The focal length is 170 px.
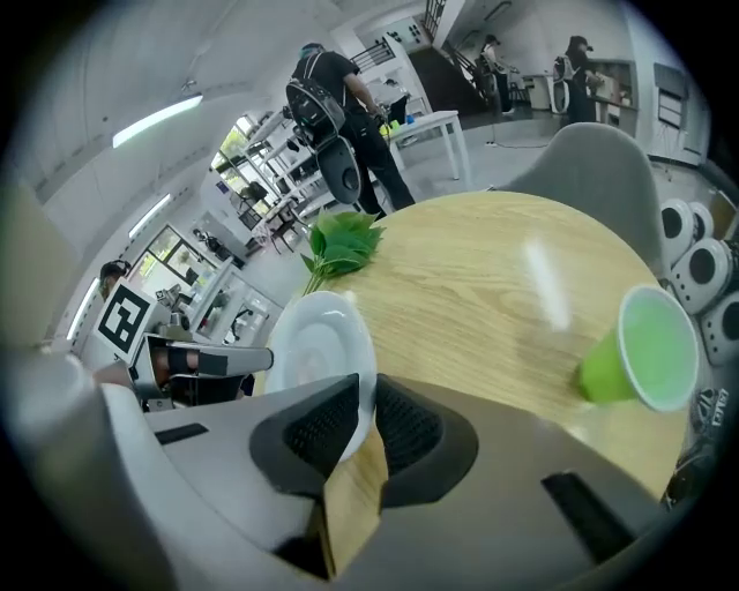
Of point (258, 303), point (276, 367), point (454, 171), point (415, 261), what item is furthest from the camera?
point (258, 303)

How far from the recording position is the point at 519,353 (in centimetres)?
12.0

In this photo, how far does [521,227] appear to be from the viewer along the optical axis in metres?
0.184

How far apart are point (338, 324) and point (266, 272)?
3163mm

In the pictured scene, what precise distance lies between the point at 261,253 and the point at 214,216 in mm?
2200

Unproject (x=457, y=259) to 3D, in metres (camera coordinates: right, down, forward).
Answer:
(0.112, -0.041, 0.209)

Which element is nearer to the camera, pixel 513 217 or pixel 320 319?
pixel 320 319

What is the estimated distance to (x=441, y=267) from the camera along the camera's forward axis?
8.45 inches

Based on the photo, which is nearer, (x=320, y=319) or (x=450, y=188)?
(x=320, y=319)

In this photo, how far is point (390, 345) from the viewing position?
187 millimetres

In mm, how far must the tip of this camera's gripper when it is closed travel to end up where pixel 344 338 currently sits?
31

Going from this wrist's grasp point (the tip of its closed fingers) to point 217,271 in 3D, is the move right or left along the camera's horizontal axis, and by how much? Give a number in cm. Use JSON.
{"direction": "left", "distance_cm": 102.3}

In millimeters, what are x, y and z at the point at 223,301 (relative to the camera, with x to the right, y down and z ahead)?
(-1131, 81, 1111)

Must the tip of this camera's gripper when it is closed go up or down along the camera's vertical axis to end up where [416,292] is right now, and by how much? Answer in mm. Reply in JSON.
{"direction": "up", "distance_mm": 51}

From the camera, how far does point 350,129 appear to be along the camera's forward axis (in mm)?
832

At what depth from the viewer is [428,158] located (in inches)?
90.44

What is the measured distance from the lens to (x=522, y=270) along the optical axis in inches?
6.15

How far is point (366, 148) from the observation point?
92.2 centimetres

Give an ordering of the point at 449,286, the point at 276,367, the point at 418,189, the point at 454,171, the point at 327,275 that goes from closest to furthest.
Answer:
the point at 276,367, the point at 449,286, the point at 327,275, the point at 454,171, the point at 418,189

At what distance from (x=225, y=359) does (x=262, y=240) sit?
123.76 inches

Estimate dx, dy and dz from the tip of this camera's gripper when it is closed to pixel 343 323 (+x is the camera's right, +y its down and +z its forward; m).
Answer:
(-0.014, -0.028, 0.025)

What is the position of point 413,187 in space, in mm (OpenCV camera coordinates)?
(532, -1270, 1920)

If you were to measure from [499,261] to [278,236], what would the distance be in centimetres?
285.0

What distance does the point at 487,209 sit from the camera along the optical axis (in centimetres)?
23.1

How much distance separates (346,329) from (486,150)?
2.943m

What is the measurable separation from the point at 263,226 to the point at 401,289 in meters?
2.660
